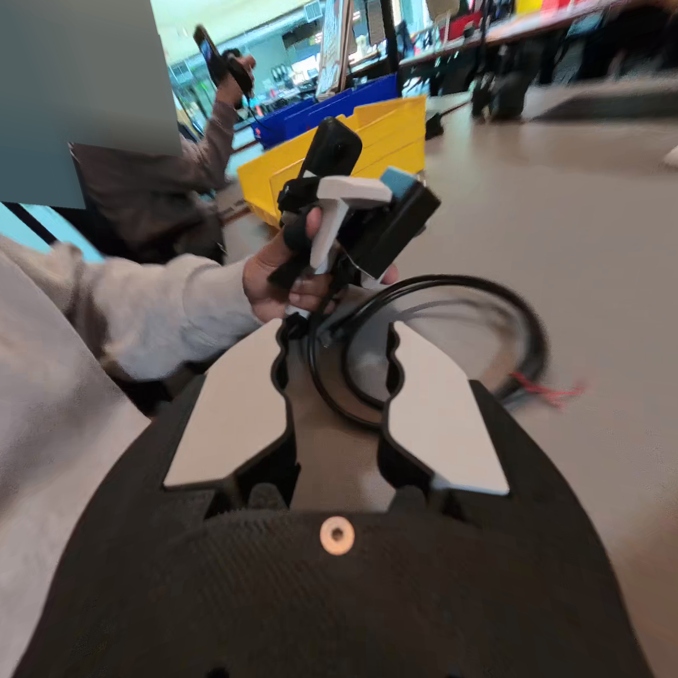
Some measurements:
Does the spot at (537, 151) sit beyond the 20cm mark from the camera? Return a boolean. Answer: True
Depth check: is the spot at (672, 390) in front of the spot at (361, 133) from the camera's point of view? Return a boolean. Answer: True
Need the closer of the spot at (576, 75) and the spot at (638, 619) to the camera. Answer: spot at (638, 619)
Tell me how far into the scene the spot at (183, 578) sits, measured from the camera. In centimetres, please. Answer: 4.5
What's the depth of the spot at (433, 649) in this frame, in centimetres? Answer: 3.9
